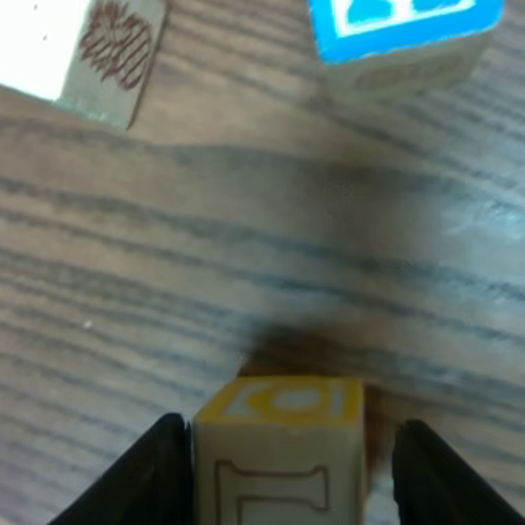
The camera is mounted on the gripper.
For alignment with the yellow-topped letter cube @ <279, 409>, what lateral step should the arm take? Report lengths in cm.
0.4 left
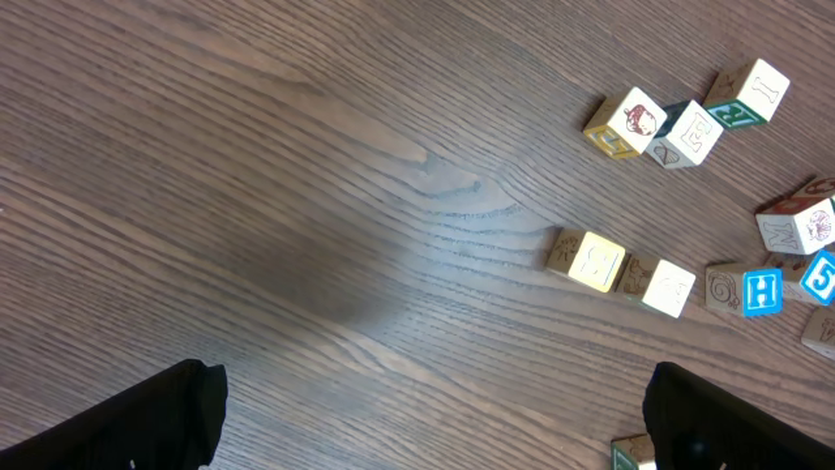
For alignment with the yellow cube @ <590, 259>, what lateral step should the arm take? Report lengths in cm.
10.6 right
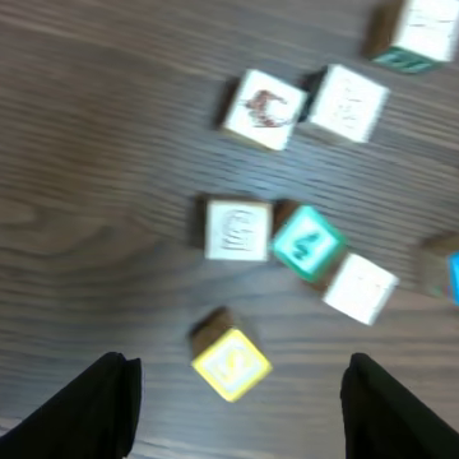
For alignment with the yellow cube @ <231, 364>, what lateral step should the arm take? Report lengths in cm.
0.3 right
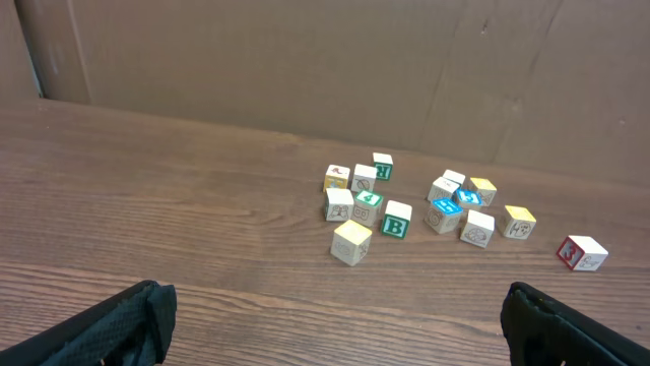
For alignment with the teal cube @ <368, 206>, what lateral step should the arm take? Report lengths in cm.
5.0 right
